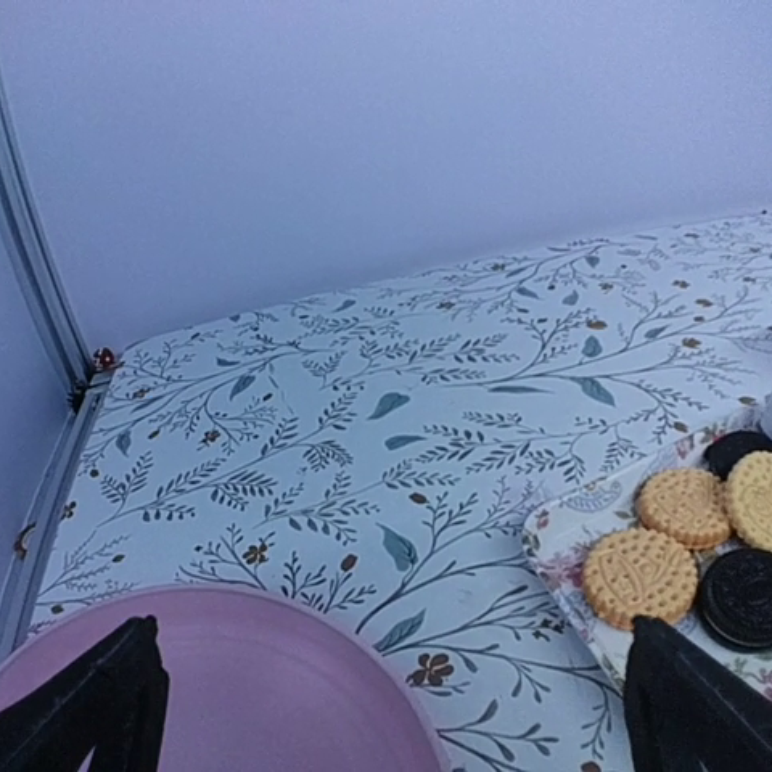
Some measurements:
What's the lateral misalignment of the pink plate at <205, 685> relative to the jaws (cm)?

left 7.4 cm

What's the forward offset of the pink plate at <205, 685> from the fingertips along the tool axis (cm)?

5.1 cm

